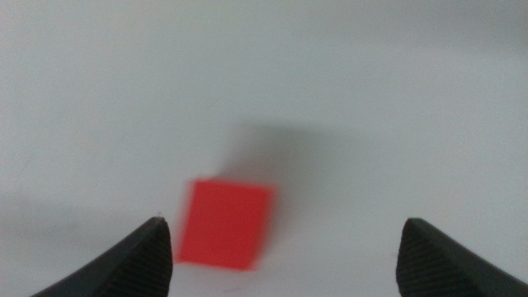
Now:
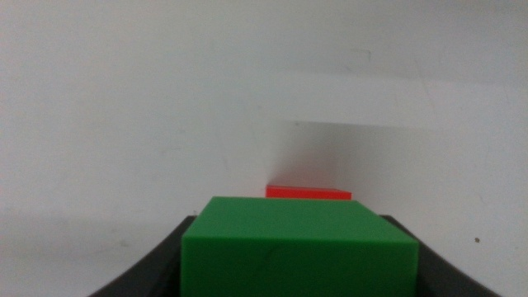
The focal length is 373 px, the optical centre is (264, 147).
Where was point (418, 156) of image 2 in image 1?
[350, 157]
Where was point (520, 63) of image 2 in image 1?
[461, 73]
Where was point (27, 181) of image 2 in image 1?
out of view
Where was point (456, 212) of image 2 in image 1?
[384, 216]
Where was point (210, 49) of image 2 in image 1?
[160, 45]
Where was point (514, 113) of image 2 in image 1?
[451, 122]
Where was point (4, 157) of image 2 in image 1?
out of view
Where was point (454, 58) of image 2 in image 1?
[392, 64]
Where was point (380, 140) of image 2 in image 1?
[313, 140]
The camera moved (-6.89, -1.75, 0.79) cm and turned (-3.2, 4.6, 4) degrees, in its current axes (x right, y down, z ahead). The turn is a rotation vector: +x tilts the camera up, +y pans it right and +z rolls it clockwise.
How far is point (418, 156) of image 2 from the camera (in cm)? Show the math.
Same point in image 1: (350, 157)
Lens distortion: small
With the camera's turn undone = (350, 157) rotated by (3.2, -4.6, -4) degrees = (319, 131)
Parallax in x = 319 - 418 = -99 px
Pixels from centre = 319 - 264 = 55 px
Depth = (focal length * move right - pixels from centre * move ahead) / parallax = (373 * (-6.89) - 55 * 0.79) / (-99) = (-2569.97 - 43.45) / (-99) = -2613.42 / (-99) = 26.4 cm
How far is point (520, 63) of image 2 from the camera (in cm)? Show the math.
Same point in image 1: (461, 73)
Lens distortion: small
With the camera's turn undone = (461, 73) rotated by (3.2, -4.6, -4) degrees = (420, 42)
Parallax in x = 420 - 520 = -100 px
Pixels from centre = 420 - 264 = 156 px
Depth = (focal length * move right - pixels from centre * move ahead) / parallax = (373 * (-6.89) - 156 * 0.79) / (-100) = (-2569.97 - 123.24) / (-100) = -2693.21 / (-100) = 26.9 cm
